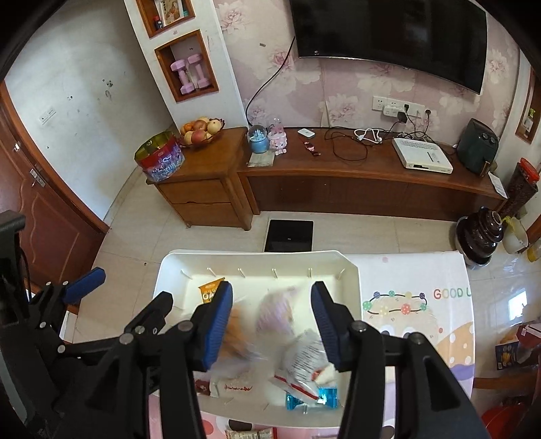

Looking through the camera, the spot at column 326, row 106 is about 96.6 cm away.
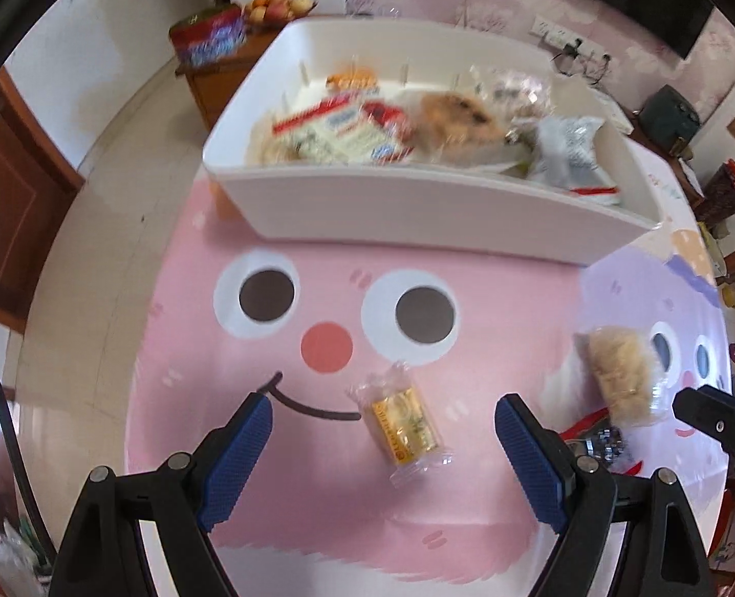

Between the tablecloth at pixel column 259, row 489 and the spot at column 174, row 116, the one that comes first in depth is the tablecloth at pixel column 259, row 489.
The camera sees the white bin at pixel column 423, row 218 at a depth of 18.3 cm.
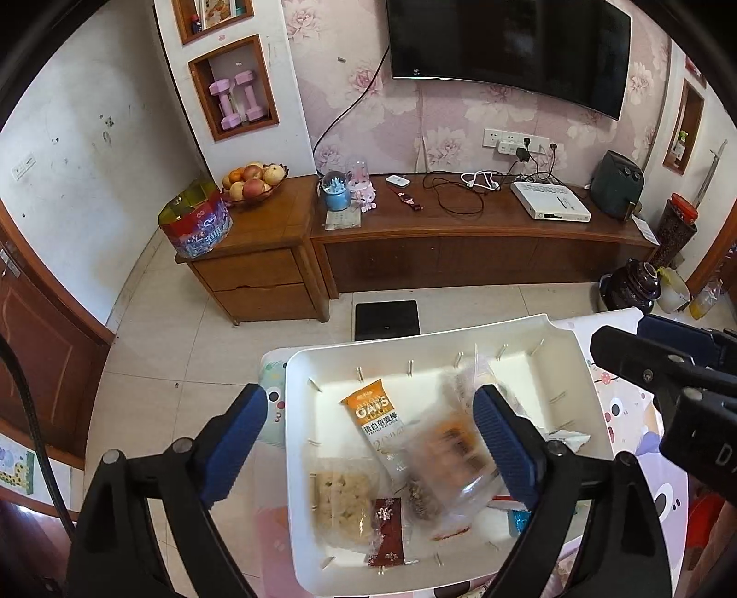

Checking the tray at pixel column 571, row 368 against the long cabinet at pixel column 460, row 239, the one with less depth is the tray.
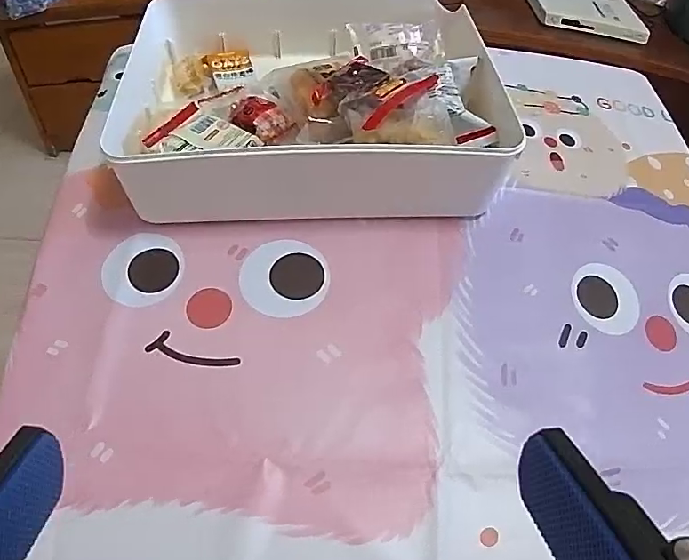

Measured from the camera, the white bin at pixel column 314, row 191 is 39.5 cm away.
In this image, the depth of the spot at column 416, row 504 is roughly 31.9 cm.
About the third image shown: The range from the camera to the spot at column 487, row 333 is 28.1 cm.
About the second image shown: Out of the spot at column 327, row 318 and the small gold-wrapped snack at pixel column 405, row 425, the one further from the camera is the spot at column 327, row 318.
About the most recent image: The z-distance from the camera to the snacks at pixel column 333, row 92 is 43.6 cm.
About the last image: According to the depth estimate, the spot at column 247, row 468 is 32.5 cm from the camera.
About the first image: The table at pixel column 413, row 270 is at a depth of 31.3 cm.
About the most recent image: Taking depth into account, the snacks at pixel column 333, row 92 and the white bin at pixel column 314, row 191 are 10.1 cm apart.
